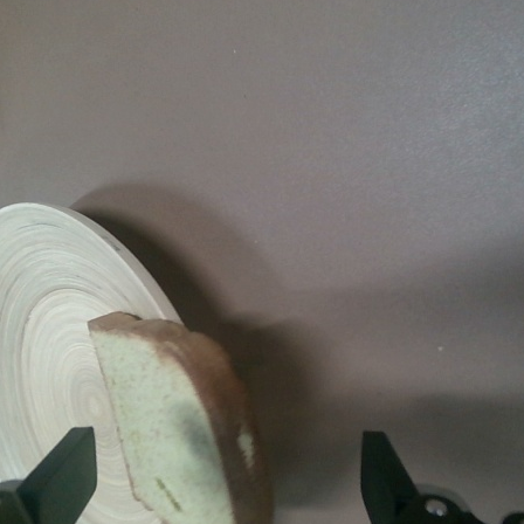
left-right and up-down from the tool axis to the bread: 2.3 centimeters left and 0.6 centimeters up.
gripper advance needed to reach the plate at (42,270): 15.9 centimeters.
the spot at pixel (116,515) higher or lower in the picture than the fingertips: Lower.
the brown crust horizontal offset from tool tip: 1.2 centimeters left.
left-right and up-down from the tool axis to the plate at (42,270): 14.2 centimeters left and 4.8 centimeters up.
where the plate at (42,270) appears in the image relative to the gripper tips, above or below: Above.
